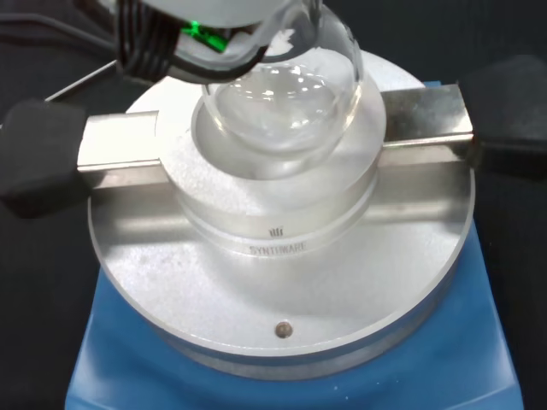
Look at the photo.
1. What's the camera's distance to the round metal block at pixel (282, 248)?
Depth: 173 mm.
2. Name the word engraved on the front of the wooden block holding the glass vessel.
It says SYNTHWARE, but the block is metal.
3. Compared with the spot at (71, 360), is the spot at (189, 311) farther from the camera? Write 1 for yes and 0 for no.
0
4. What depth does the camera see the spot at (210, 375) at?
Maybe 192 mm.
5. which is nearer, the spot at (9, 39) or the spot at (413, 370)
The spot at (413, 370) is in front.
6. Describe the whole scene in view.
A clear, rounded glass vessel sits in the central well of a round silver metal block, which has a black-ended handle on each side. The block rests on equipment with a blue body, against a black background. Part of a dark and clear object with a green glow juts in at the top.
